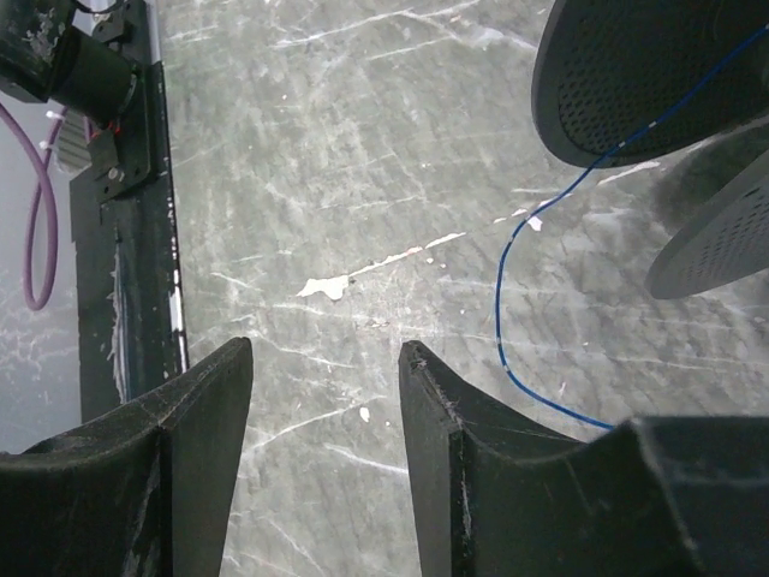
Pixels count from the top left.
* **gripper tip distance to the perforated flange near [627, 53]:** 149 mm
